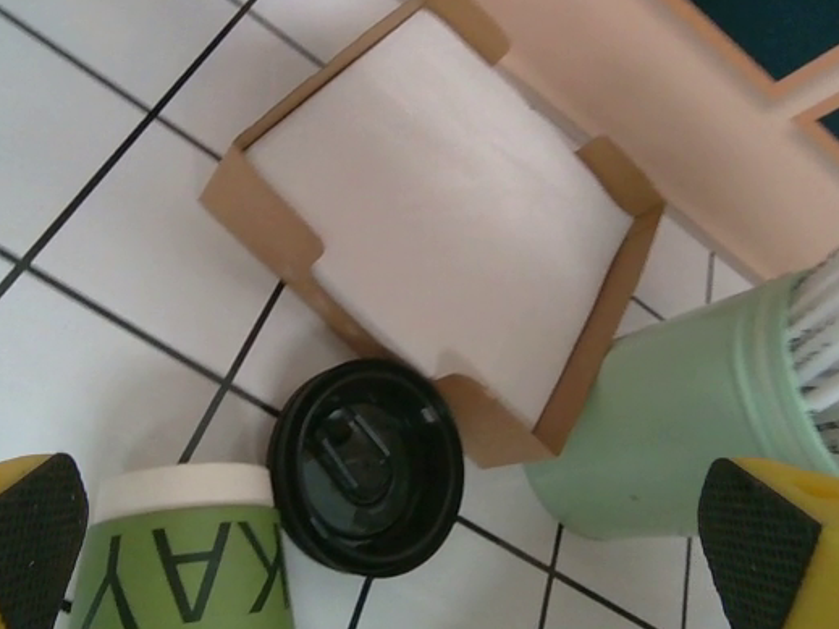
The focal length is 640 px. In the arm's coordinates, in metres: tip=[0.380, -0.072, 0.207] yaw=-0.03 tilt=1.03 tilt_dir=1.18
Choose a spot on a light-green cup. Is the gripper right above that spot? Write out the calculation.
Light-green cup: at (185, 557)
Going straight down, the gripper lands at: (169, 532)
Error right in the image ~ 0.005 m
Error up in the image ~ -0.007 m
Image right, in the arm's axes = (cos(yaw), sin(yaw)) = (cos(-0.03), sin(-0.03)) = (1.000, -0.030)
Image up, in the arm's axes = (-sin(yaw), cos(yaw)) = (0.030, 1.000)
Move = error right * image right + error up * image up = 0.005 * (1.000, -0.030) + (-0.007) * (0.030, 1.000) = (0.005, -0.007) m
New position = tip + move = (0.380, -0.072) + (0.005, -0.007) = (0.385, -0.079) m
Distance to move = sqrt(0.005**2 + (-0.007)**2) = 0.009 m
Lined up (within 0.02 m)? 0.009 < 0.02, so yes
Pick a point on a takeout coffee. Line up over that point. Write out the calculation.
Takeout coffee: at (367, 468)
Going straight down, the gripper lands at: (169, 532)
Error right in the image ~ 0.094 m
Error up in the image ~ 0.032 m
Image right, in the arm's axes = (cos(yaw), sin(yaw)) = (cos(-0.03), sin(-0.03)) = (1.000, -0.030)
Image up, in the arm's axes = (-sin(yaw), cos(yaw)) = (0.030, 1.000)
Move = error right * image right + error up * image up = 0.094 * (1.000, -0.030) + 0.032 * (0.030, 1.000) = (0.095, 0.029) m
New position = tip + move = (0.380, -0.072) + (0.095, 0.029) = (0.475, -0.043) m
Distance to move = sqrt(0.095**2 + 0.029**2) = 0.099 m
Lined up already (within 0.02 m)? 0.099 >= 0.02, so no
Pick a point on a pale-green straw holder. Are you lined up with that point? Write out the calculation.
Pale-green straw holder: at (678, 413)
Going straight down, the gripper lands at: (169, 532)
Error right in the image ~ 0.197 m
Error up in the image ~ 0.051 m
Image right, in the arm's axes = (cos(yaw), sin(yaw)) = (cos(-0.03), sin(-0.03)) = (1.000, -0.030)
Image up, in the arm's axes = (-sin(yaw), cos(yaw)) = (0.030, 1.000)
Move = error right * image right + error up * image up = 0.197 * (1.000, -0.030) + 0.051 * (0.030, 1.000) = (0.199, 0.045) m
New position = tip + move = (0.380, -0.072) + (0.199, 0.045) = (0.579, -0.027) m
Distance to move = sqrt(0.199**2 + 0.045**2) = 0.204 m
Lined up (within 0.02 m)? 0.204 >= 0.02, so no
